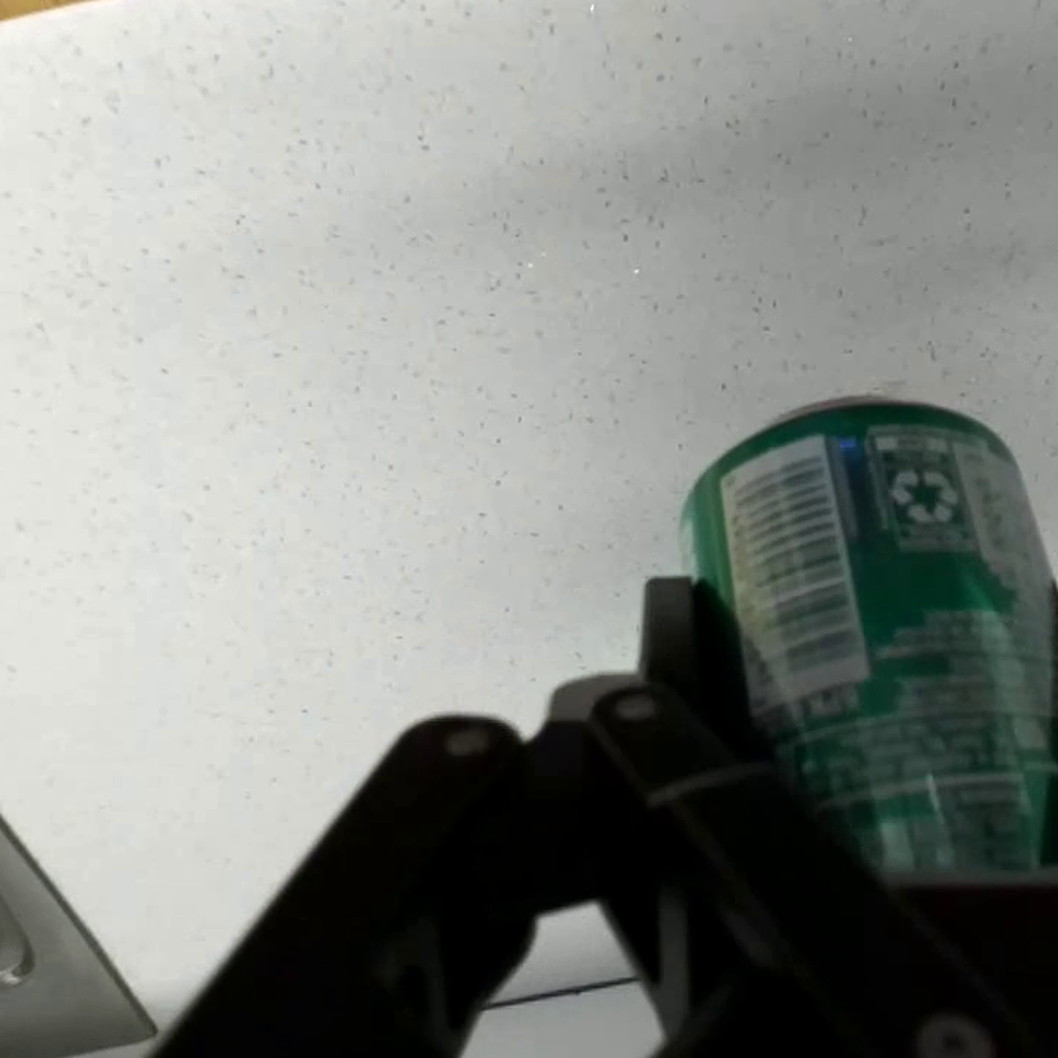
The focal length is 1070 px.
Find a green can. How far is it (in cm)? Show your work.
Position in the image: (898, 617)
Endpoints: (746, 702), (1055, 606)
Apparent span = √((1055 - 746)² + (702 - 606)²) = 324 px
Physical span ≈ 4.4 cm
Distance from the camera = focal length · physical span / apparent span = 1070 · 4.4 / 324 = 14.5 cm
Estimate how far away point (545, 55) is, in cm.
43.0
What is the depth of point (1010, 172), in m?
0.46
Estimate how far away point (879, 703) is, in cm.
13.1
